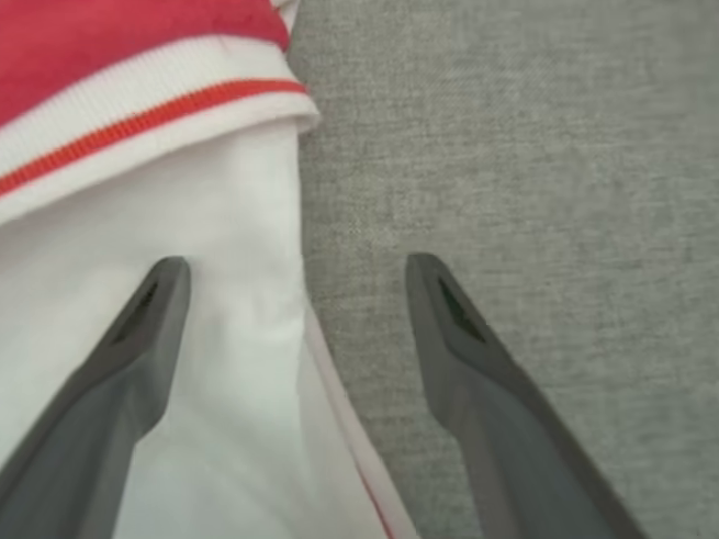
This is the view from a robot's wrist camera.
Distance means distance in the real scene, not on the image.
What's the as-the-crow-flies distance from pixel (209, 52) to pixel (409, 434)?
8.0 centimeters
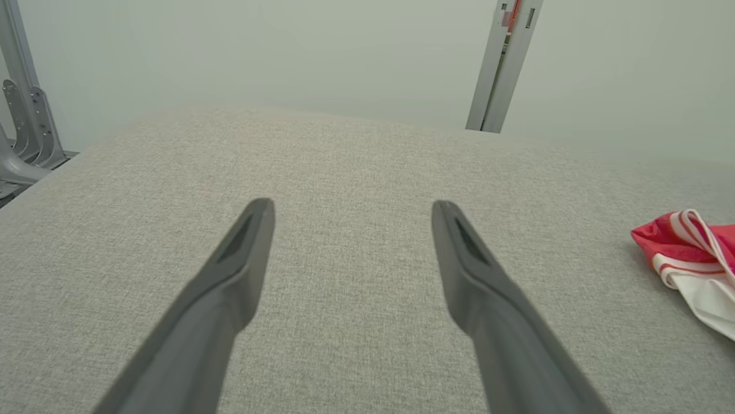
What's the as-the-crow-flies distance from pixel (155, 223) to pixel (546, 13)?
75.5 centimeters
